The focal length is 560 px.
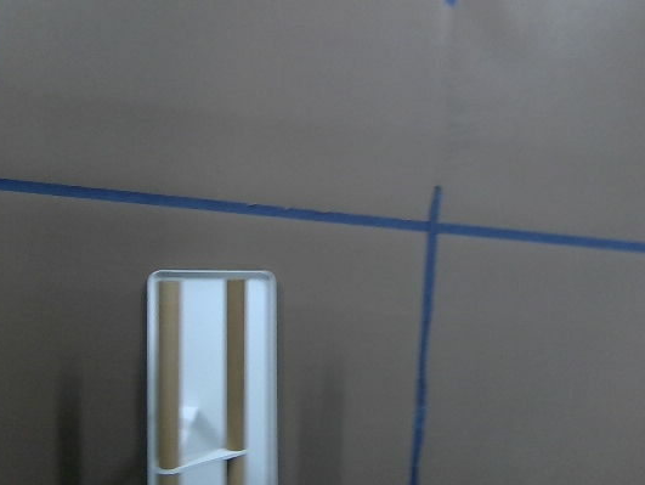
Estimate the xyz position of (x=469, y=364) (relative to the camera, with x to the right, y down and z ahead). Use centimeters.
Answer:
(13.4, 11.1, 51.4)

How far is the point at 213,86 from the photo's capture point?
49.6cm

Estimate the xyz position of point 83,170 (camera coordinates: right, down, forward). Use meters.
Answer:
(-0.204, -0.061, 0.481)

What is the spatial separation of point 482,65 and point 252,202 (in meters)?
0.246

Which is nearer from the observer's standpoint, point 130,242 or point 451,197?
point 130,242

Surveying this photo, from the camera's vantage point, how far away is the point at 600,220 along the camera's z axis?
1.746 ft

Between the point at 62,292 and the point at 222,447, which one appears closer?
the point at 222,447

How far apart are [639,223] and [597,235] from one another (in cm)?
4.4

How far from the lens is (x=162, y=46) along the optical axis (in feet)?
1.613

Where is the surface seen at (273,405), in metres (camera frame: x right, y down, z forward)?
(-0.043, 0.143, 0.493)

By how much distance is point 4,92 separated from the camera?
1.561ft

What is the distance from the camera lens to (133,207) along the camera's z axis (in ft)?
1.591

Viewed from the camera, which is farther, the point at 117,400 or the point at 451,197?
the point at 451,197

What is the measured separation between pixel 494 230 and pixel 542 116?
11.5 cm

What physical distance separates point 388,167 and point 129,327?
0.267 metres

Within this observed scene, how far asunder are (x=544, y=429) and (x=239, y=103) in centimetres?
40.5

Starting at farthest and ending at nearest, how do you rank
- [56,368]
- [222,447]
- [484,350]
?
1. [484,350]
2. [56,368]
3. [222,447]

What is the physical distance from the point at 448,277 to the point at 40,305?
0.356 m

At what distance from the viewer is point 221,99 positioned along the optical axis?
0.496m

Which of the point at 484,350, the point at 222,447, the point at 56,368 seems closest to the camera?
the point at 222,447

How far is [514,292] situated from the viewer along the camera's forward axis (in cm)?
52.1

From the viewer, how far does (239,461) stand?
1.279ft

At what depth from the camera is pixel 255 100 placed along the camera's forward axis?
49.9 centimetres
